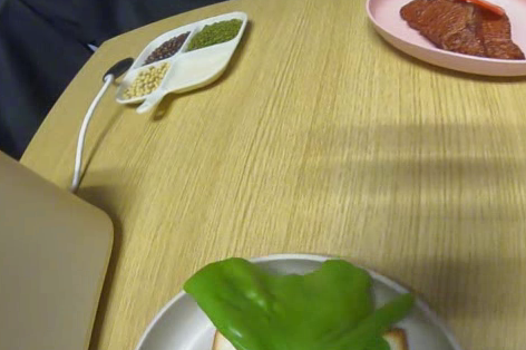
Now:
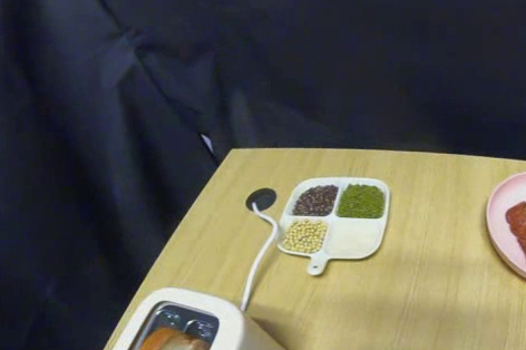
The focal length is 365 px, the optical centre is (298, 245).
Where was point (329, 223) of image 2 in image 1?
[173, 62]
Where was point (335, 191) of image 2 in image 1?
[188, 34]
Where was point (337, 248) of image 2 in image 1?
[178, 81]
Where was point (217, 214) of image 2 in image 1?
[76, 97]
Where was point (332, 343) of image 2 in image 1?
[166, 191]
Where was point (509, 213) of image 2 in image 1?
[404, 9]
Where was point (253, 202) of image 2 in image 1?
[109, 74]
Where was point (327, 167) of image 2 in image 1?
[188, 23]
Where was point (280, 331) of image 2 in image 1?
[108, 194]
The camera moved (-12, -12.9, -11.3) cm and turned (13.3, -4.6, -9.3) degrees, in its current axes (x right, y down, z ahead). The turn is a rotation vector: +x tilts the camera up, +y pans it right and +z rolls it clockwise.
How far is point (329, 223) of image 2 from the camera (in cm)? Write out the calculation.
Match in image 1: (173, 62)
Lens distortion: too large to triangulate
Estimated depth ≈ 51.2 cm
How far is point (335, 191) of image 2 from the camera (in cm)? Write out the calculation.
Match in image 1: (188, 34)
Lens distortion: too large to triangulate
Estimated depth ≈ 55.7 cm
